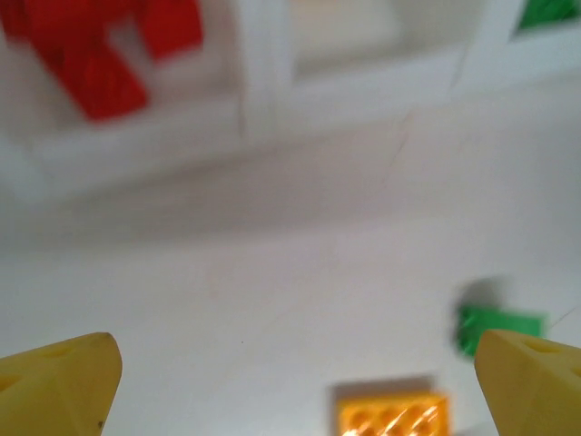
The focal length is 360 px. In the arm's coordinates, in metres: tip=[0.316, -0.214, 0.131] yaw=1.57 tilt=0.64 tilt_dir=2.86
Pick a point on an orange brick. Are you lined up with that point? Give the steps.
Orange brick: at (392, 413)
Where the gripper would land, going straight down: (258, 310)
Offset right in the image ~ 0.073 m
Offset up in the image ~ -0.057 m
Image right, in the arm's axes = (cos(yaw), sin(yaw)) = (cos(1.57), sin(1.57)) = (0.001, 1.000)
Image up, in the arm's axes = (-sin(yaw), cos(yaw)) = (-1.000, 0.001)
Move = offset right * image right + offset up * image up = 0.073 * (0.001, 1.000) + (-0.057) * (-1.000, 0.001) = (0.057, 0.073) m
Goal = tip + move = (0.316, -0.214) + (0.057, 0.073) = (0.373, -0.141) m
Length of the move = sqrt(0.057**2 + 0.073**2) = 0.093 m
Lined up (within 0.02 m)? 0.093 >= 0.02, so no
